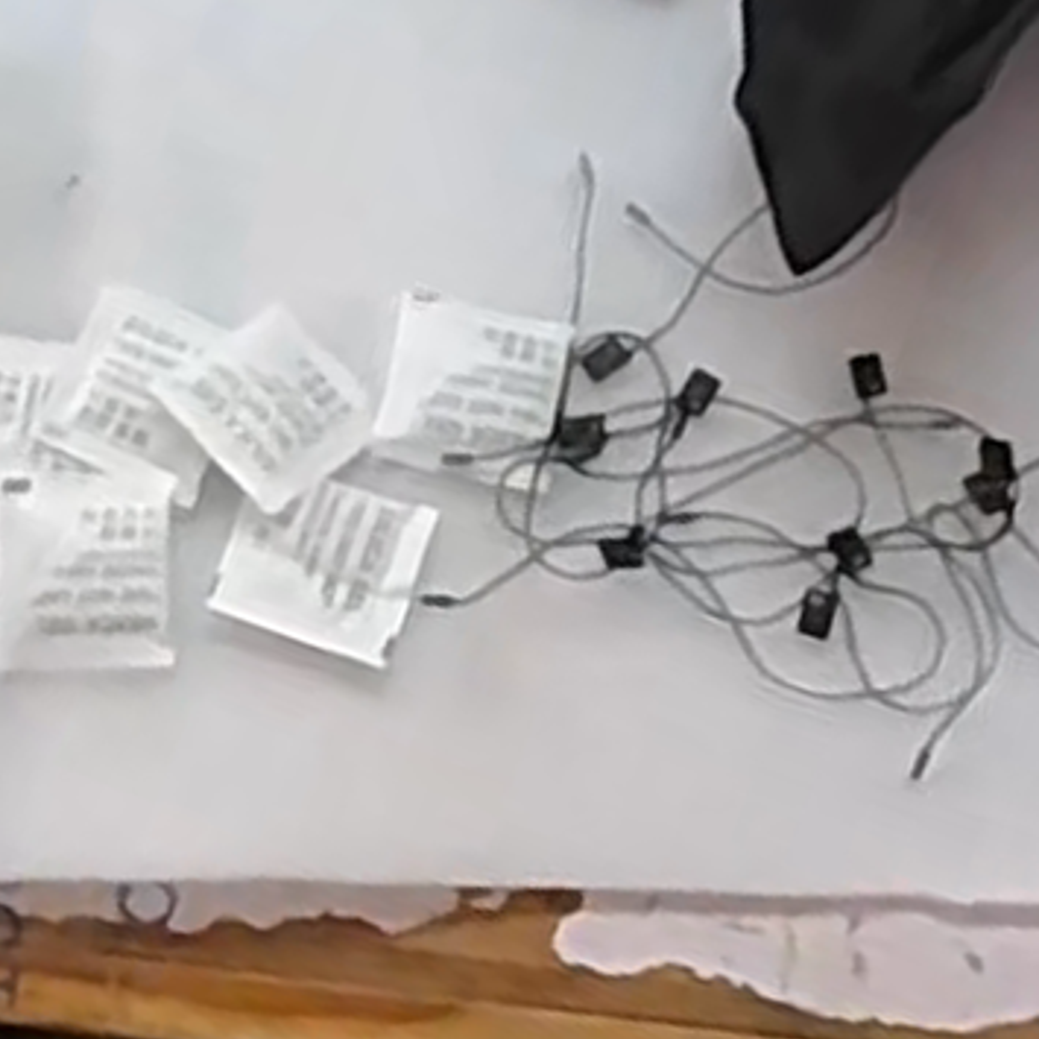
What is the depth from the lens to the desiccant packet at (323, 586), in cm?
45.4
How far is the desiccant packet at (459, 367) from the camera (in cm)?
46.7
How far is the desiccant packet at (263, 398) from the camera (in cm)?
46.0
